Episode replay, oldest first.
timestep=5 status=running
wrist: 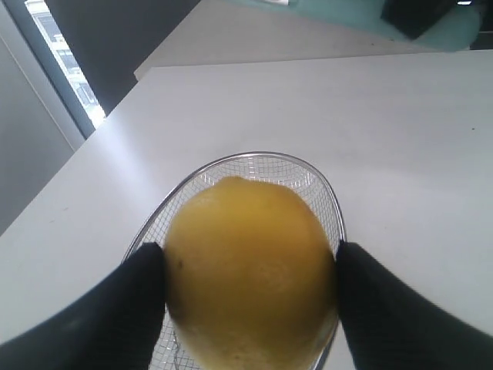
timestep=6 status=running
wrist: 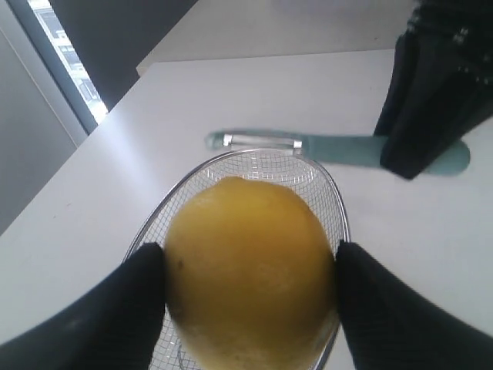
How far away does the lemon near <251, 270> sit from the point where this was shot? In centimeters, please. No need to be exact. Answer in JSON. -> {"value_cm": 10}
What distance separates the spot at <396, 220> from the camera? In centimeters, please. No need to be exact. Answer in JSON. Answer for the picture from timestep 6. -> {"value_cm": 41}
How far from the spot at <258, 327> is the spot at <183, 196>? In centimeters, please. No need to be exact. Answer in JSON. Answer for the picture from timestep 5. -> {"value_cm": 35}
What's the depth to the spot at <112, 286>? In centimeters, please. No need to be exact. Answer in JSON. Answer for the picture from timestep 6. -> {"value_cm": 9}
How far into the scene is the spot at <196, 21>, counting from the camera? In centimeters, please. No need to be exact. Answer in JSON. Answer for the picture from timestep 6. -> {"value_cm": 104}
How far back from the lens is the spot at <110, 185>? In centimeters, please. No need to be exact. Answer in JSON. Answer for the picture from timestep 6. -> {"value_cm": 57}
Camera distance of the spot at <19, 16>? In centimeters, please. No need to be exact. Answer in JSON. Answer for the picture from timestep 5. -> {"value_cm": 94}
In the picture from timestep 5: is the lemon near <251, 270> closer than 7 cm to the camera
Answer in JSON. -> {"value": false}
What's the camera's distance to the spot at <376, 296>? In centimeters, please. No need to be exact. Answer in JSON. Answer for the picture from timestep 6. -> {"value_cm": 9}
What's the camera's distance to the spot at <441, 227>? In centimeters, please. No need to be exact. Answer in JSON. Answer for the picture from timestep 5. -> {"value_cm": 40}
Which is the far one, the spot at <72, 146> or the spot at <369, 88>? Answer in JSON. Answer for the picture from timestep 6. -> {"value": "spot at <72, 146>"}
